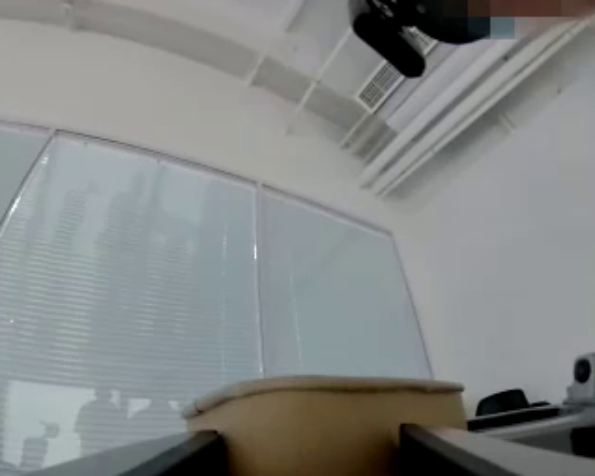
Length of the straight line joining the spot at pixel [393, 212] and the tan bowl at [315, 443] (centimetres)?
Around 242.9 cm.
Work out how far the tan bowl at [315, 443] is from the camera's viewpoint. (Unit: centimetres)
Around 7.2 cm.
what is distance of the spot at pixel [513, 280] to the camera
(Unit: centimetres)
Around 144.8 cm.
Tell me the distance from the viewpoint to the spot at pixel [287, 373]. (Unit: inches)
Around 42.2 in.
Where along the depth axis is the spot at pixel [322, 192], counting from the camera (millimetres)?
Around 1948 mm.
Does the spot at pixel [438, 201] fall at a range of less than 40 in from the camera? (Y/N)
N.
